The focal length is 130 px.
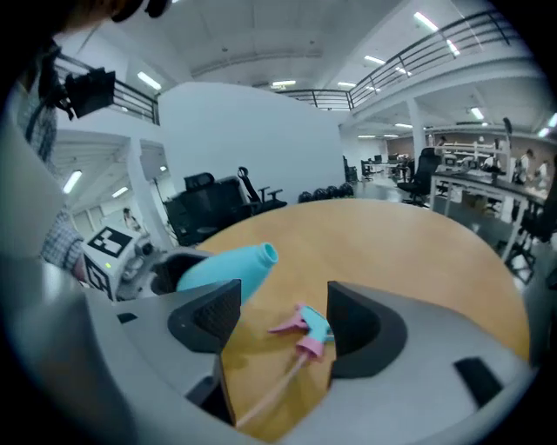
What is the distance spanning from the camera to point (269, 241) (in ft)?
1.416

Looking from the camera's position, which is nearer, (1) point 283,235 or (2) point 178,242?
(1) point 283,235

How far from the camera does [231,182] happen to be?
78.90 inches

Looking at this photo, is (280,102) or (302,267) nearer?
(302,267)

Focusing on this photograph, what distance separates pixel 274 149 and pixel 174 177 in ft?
7.426

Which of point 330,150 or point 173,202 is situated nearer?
point 173,202

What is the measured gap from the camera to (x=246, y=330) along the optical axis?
16.5cm

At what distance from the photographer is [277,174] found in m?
2.647

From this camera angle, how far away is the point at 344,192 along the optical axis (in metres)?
2.806

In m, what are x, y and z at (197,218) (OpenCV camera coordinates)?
(-0.890, -0.007, 1.265)

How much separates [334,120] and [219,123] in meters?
2.530

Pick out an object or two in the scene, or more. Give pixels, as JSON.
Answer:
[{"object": "pale tube", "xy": [283, 382]}]

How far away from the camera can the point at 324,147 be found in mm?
2654

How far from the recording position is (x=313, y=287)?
0.224 meters

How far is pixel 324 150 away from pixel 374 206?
2.669m

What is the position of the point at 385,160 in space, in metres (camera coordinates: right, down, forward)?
(5.541, -3.132, 5.544)

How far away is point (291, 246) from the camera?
375mm

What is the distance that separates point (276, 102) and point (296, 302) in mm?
3273
